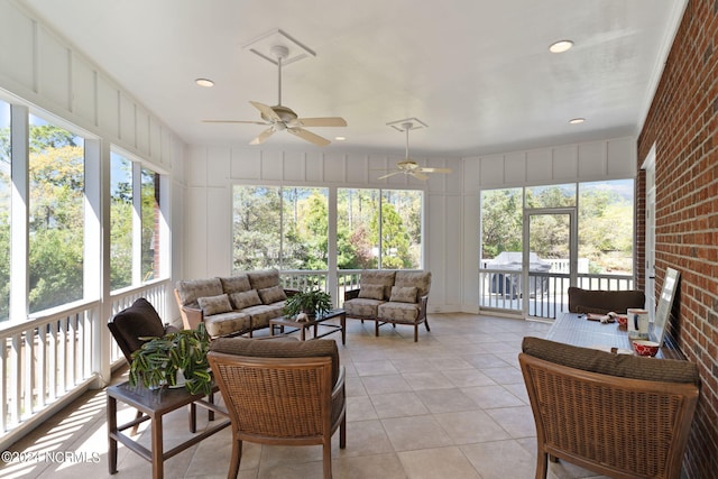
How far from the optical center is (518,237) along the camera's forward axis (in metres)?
6.71

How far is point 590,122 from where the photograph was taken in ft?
16.3

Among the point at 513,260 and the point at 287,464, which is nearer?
the point at 287,464

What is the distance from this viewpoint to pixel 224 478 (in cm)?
222

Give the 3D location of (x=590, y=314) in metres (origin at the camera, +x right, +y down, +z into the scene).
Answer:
(2.18, 0.71, 3.44)

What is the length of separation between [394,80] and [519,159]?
12.8ft

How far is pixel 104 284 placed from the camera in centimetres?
364

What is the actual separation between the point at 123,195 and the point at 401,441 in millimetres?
4012

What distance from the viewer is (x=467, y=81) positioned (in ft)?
12.0

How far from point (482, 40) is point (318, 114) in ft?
7.60

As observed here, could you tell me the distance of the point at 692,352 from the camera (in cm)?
208

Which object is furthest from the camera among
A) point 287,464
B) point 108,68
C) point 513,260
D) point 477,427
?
point 513,260

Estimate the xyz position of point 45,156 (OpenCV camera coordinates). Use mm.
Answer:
(-2572, -681, 2992)

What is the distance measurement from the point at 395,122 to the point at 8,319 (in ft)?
14.4

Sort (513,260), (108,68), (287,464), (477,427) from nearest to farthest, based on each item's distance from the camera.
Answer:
(287,464), (477,427), (108,68), (513,260)

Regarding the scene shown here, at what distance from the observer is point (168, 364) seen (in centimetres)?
213

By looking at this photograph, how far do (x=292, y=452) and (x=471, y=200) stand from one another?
577 cm

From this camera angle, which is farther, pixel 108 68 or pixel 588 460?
pixel 108 68

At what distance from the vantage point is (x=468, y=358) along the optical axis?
4473 millimetres

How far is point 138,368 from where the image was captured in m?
2.10

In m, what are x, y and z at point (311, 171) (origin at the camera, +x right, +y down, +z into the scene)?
(-0.87, -1.25, 6.64)

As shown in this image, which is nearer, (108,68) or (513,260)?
(108,68)

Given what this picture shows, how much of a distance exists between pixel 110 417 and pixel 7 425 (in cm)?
98
